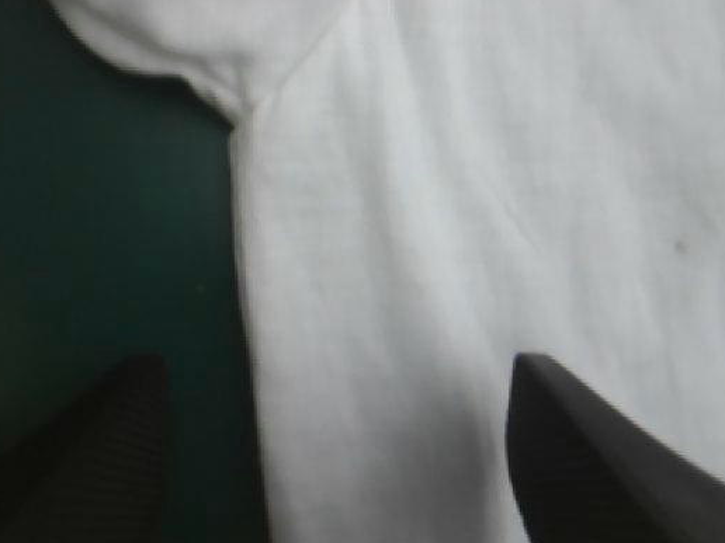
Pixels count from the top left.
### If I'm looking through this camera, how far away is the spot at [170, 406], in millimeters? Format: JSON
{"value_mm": 124}

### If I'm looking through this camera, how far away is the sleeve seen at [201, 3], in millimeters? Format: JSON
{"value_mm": 121}

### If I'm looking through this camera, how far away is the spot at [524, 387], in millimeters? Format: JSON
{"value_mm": 112}

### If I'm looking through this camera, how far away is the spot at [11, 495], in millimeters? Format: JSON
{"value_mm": 76}

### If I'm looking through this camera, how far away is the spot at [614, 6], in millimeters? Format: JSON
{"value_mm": 145}

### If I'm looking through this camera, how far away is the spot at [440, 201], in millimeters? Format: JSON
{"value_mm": 136}

